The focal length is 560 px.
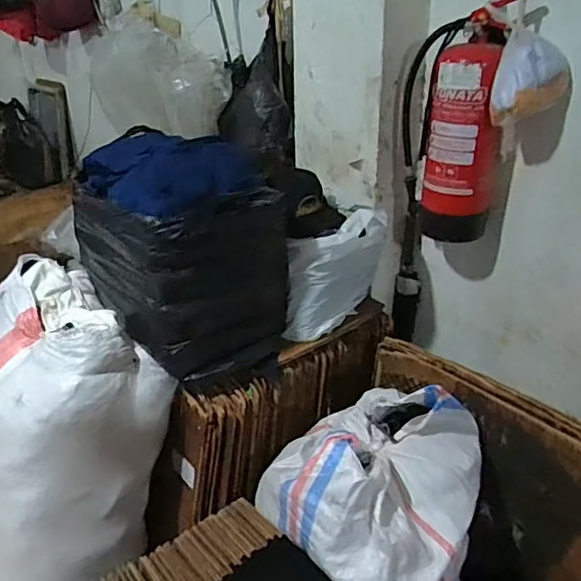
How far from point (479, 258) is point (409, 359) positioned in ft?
1.267

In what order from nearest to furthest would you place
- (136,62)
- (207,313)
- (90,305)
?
(207,313), (90,305), (136,62)

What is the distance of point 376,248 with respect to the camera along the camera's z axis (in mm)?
1533

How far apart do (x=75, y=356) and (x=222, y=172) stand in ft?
1.642

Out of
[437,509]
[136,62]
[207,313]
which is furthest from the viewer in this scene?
[136,62]

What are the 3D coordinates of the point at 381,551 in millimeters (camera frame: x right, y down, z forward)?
(163, 468, 989)

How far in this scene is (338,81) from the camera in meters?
1.479

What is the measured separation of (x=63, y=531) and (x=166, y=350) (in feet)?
1.389

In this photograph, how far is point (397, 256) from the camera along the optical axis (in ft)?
5.406

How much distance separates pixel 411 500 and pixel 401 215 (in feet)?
2.637

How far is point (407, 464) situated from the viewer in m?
1.112

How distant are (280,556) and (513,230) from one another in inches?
37.52

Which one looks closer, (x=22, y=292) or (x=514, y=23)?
(x=514, y=23)

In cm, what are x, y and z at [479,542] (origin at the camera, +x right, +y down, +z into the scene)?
(45.7, 61.0, 134.2)

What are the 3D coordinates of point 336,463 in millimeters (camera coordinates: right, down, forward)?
(84, 318, 1015)

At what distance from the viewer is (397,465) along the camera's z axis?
111.6 cm

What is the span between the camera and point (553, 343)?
1.406 m

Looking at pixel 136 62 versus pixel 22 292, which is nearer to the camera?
pixel 22 292

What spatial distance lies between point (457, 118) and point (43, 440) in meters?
1.102

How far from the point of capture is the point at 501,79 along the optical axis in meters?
1.192

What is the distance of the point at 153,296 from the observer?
118.6 centimetres

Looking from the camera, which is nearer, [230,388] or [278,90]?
[230,388]

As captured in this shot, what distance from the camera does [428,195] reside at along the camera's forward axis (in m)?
1.408
